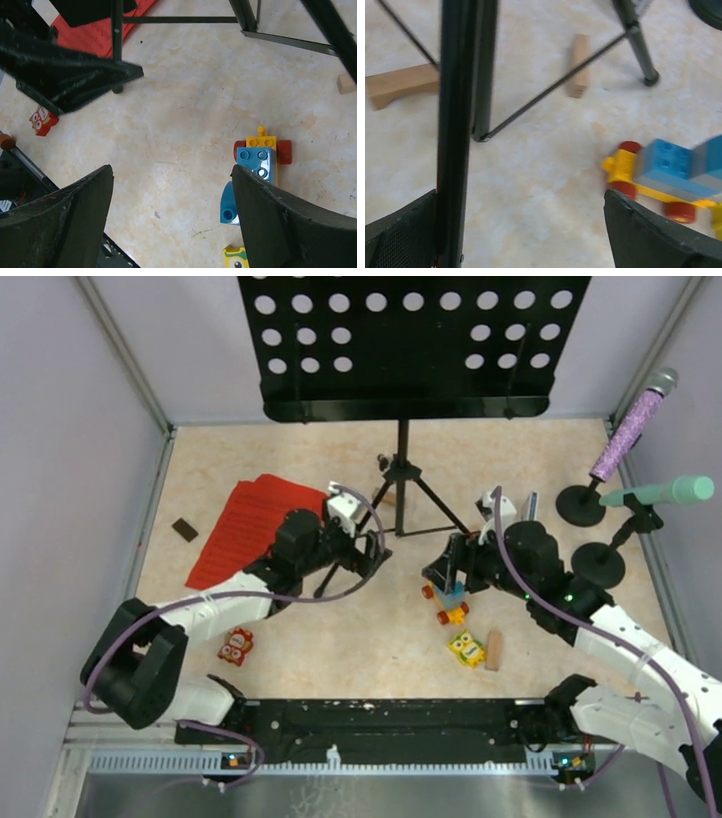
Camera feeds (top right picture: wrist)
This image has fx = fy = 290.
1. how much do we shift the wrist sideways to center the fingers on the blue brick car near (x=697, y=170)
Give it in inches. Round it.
Right 6 inches.
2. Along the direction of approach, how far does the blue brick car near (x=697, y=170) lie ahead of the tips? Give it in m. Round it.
0.07 meters.
